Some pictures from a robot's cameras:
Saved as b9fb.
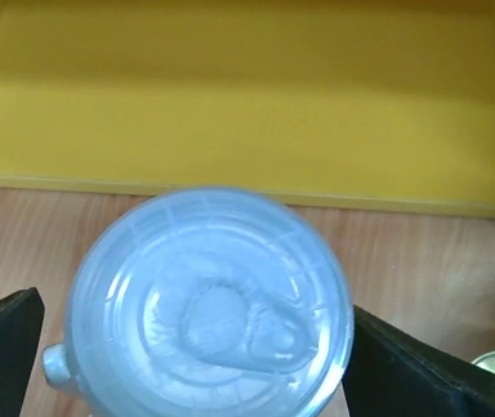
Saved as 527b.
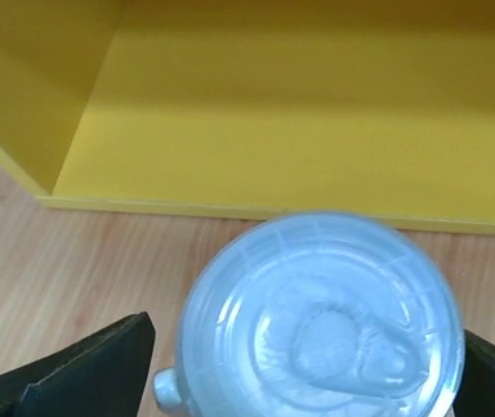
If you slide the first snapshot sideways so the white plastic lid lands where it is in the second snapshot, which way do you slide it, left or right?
right

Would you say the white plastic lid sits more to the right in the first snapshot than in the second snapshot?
no

